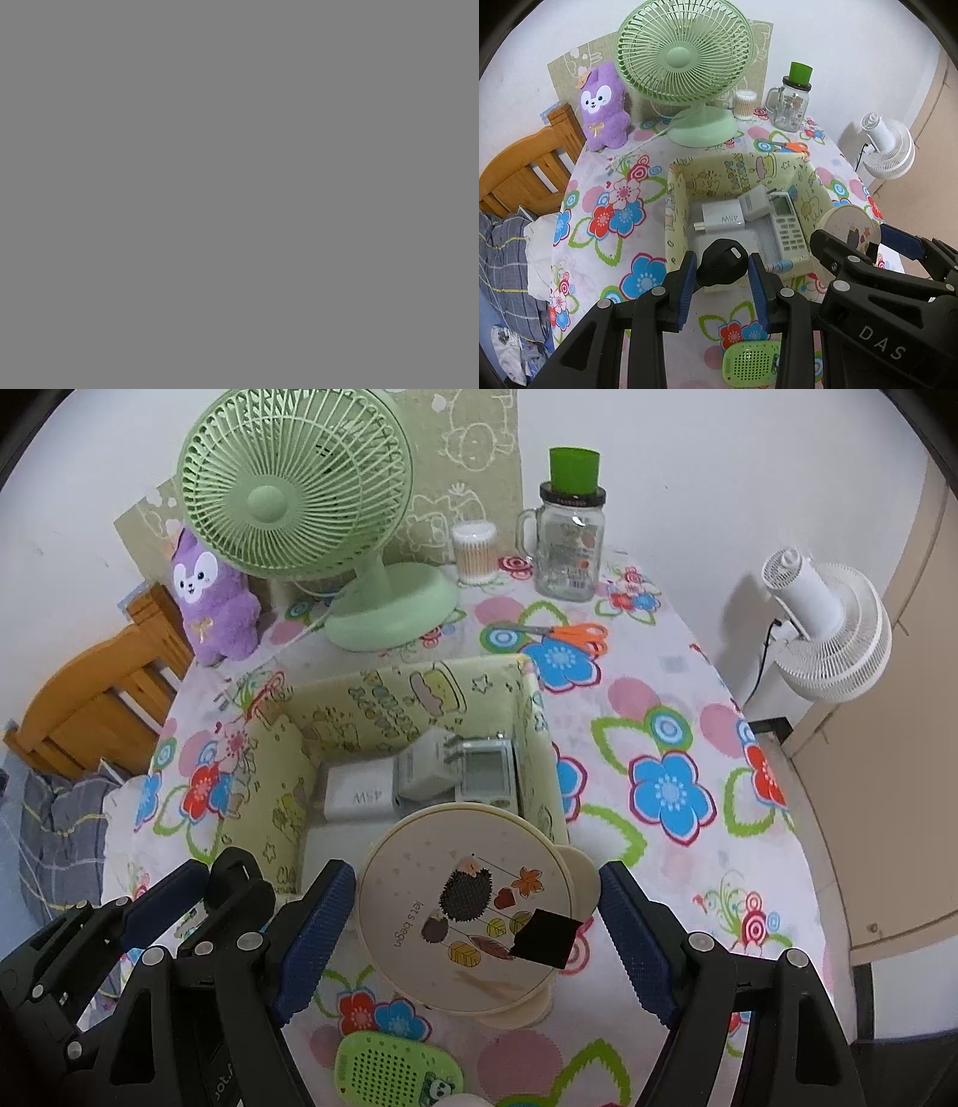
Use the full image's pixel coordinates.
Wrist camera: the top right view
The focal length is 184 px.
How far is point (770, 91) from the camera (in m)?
0.379
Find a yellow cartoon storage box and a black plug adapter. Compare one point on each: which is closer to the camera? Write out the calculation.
Yellow cartoon storage box: pixel (677, 206), depth: about 20.9 cm
Black plug adapter: pixel (720, 265), depth: about 12.1 cm
Compare the depths: 12.1 < 20.9
Answer: black plug adapter
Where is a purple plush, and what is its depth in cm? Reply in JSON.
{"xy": [602, 108], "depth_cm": 30.7}
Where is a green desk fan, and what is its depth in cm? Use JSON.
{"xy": [686, 60], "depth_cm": 19.0}
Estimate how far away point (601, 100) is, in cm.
29.9
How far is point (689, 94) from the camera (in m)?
0.254
